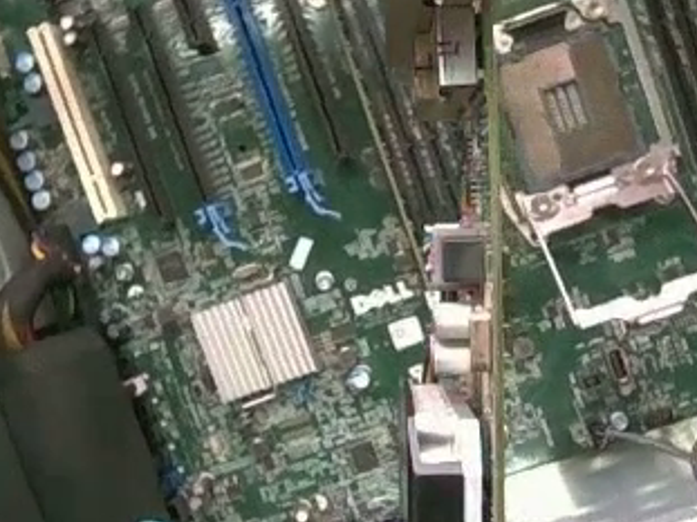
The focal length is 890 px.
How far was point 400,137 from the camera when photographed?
1.226 feet

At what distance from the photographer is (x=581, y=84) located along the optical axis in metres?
0.365

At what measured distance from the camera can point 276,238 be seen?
38.4 cm

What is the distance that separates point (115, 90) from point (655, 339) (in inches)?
9.99

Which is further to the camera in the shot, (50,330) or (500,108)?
(500,108)

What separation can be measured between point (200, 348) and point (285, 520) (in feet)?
0.280

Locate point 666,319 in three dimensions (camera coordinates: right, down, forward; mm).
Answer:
(136, 25, 368)

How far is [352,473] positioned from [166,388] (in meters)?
0.090

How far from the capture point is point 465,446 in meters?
0.136

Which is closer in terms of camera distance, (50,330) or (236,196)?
(50,330)

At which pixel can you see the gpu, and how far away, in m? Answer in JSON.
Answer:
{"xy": [444, 485], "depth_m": 0.134}

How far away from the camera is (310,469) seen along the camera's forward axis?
38.8 centimetres

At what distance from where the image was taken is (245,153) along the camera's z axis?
383 mm

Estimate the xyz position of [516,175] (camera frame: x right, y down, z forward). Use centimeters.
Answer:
(7.1, -3.6, 37.0)

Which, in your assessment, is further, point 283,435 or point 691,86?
point 283,435

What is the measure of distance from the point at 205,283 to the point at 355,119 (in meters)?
0.096

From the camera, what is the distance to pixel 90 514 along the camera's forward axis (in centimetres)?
30.7

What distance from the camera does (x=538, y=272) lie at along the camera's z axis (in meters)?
0.372
